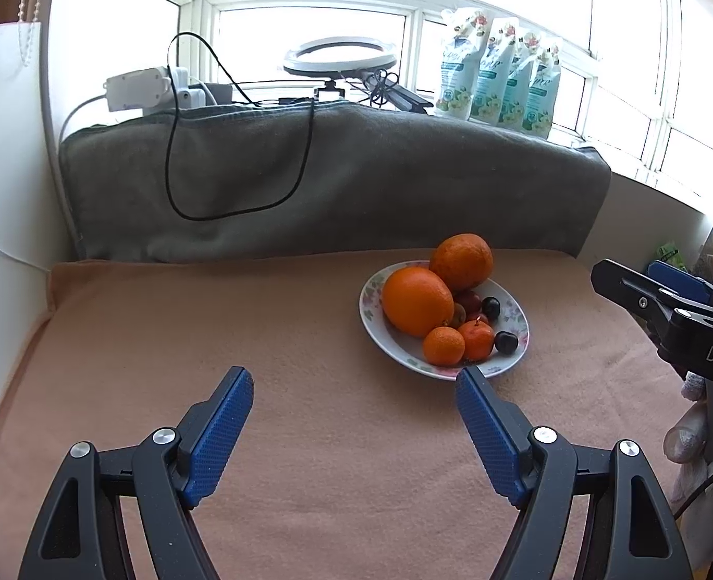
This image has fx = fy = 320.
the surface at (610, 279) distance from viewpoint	126 millimetres
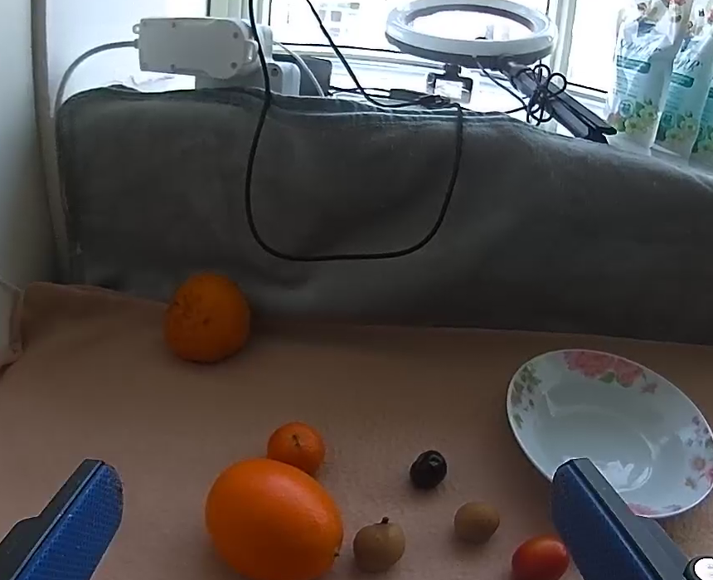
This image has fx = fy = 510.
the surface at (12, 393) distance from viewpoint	329 millimetres
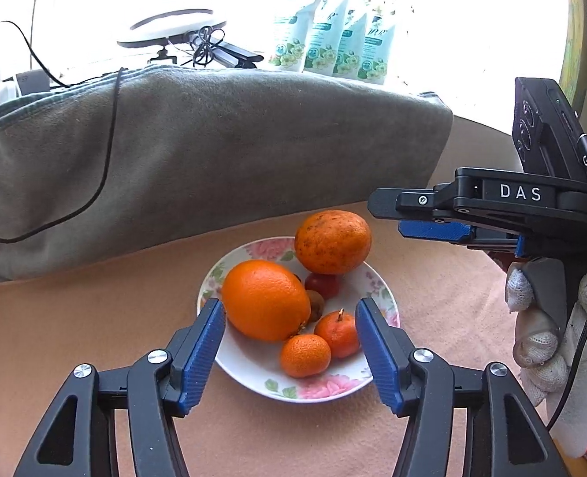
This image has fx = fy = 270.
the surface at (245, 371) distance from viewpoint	180 millimetres
